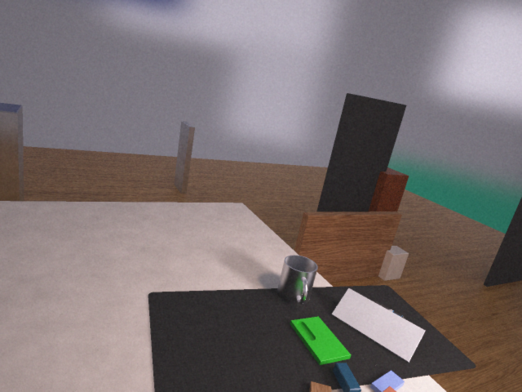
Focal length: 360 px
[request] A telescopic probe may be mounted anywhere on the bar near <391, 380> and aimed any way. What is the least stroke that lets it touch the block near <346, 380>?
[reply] Around 34 millimetres
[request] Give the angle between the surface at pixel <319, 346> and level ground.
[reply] Around 0 deg
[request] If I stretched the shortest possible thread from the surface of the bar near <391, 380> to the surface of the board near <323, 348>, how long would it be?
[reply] Around 62 millimetres
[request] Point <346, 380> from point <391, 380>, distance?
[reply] Around 95 millimetres
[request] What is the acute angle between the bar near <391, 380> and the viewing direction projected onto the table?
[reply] Around 49 deg
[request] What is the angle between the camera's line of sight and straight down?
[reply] Around 72 deg
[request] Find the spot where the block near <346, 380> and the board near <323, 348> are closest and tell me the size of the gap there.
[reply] Around 19 millimetres
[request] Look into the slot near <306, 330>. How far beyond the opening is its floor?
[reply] Around 7 millimetres
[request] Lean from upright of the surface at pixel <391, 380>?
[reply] Around 90 deg
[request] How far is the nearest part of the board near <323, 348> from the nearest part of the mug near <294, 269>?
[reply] Around 31 millimetres
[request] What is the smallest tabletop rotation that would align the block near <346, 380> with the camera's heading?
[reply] Around 17 deg
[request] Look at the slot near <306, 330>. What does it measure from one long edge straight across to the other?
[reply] Around 19 millimetres
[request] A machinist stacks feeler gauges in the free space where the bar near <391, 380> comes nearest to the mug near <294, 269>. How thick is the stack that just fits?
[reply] Around 201 millimetres
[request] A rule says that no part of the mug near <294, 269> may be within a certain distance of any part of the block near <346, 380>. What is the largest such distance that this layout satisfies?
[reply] Around 155 millimetres
